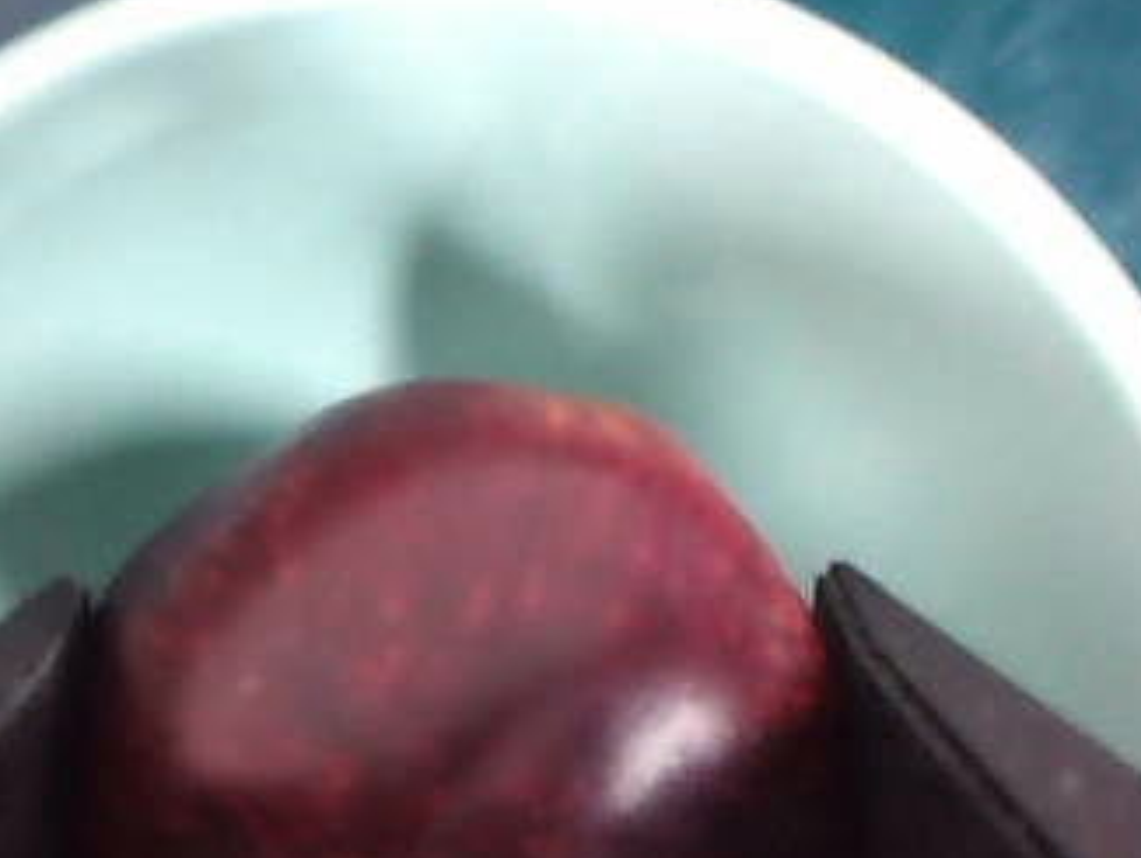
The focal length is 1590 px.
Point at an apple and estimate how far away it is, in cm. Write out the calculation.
Pixel: (460, 716)
Endpoints: (82, 728), (834, 728)
Size in the image = 834 - 82 = 752 px
True size ≈ 5.1 cm
Depth = focal length × true size / size in the image = 1590 × 5.1 / 752 = 10.8 cm
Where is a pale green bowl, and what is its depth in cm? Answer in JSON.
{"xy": [274, 183], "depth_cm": 14.4}
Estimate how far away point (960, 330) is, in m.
0.131
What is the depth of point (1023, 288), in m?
0.125
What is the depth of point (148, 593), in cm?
11.1
